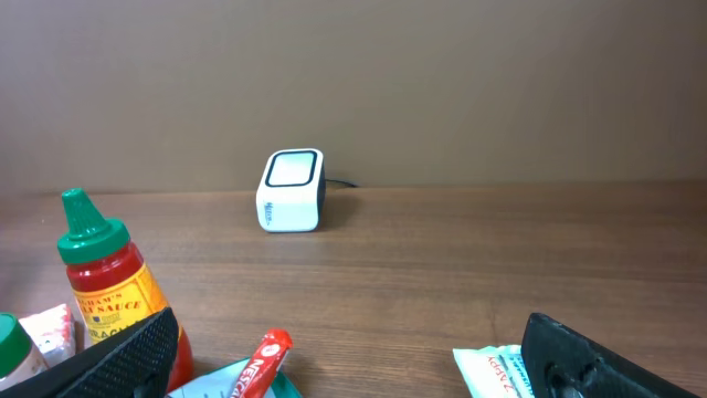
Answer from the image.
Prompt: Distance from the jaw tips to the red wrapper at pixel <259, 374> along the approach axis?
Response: Roughly 11.9 cm ahead of the tips.

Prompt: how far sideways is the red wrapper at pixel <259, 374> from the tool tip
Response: 7.0 cm left or so.

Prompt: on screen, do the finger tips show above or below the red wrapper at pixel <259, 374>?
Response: In the picture, the finger tips are above the red wrapper at pixel <259, 374>.

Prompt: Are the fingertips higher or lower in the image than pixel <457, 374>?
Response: The fingertips are higher in the image.

